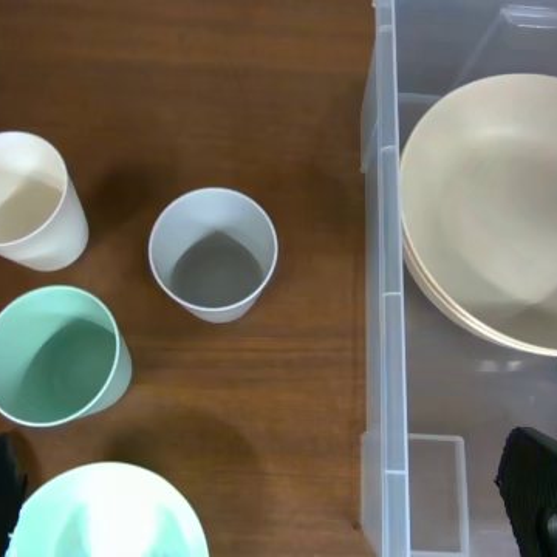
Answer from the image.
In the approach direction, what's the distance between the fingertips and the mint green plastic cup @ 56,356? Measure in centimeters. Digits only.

21.9

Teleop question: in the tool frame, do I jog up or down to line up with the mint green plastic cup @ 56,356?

down

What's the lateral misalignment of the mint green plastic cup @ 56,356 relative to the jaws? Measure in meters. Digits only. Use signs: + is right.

-0.146

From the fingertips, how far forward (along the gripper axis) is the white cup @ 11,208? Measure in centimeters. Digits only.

27.2

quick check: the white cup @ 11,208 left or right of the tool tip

left

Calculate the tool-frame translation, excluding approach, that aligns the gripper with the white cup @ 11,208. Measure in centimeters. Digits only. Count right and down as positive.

-18.2, 3.9

